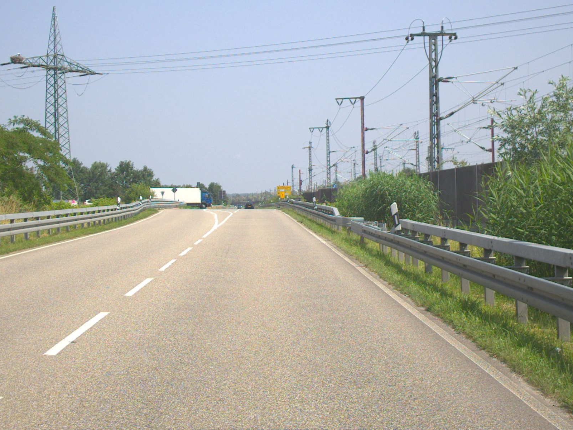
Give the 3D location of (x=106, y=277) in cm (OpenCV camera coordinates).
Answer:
(-318, 109, 2157)

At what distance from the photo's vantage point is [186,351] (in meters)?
11.7

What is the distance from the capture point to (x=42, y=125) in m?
46.6

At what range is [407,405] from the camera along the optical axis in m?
8.85

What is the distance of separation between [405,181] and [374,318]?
32.8 metres

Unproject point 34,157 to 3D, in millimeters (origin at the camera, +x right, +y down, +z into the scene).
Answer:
(-9507, -2155, 46182)

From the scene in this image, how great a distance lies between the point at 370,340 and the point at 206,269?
37.8 ft

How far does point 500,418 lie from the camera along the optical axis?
8.34 meters

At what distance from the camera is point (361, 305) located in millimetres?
16590

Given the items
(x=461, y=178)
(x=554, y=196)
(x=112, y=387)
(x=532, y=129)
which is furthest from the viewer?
(x=461, y=178)

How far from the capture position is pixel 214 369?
412 inches

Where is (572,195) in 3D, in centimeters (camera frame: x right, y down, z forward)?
(425, -28, 1830)

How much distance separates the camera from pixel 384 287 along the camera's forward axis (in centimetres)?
1969

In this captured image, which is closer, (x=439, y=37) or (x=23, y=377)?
(x=23, y=377)

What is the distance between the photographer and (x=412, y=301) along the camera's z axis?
56.5 feet

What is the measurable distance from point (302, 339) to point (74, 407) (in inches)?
172

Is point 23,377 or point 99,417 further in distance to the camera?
point 23,377

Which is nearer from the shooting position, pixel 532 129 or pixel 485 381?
pixel 485 381

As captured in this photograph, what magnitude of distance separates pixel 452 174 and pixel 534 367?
4674 centimetres

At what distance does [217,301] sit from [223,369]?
21.3 feet

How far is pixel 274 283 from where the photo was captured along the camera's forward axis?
2024cm

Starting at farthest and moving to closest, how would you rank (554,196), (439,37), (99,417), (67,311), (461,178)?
1. (439,37)
2. (461,178)
3. (554,196)
4. (67,311)
5. (99,417)

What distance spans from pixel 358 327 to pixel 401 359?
2.72 metres
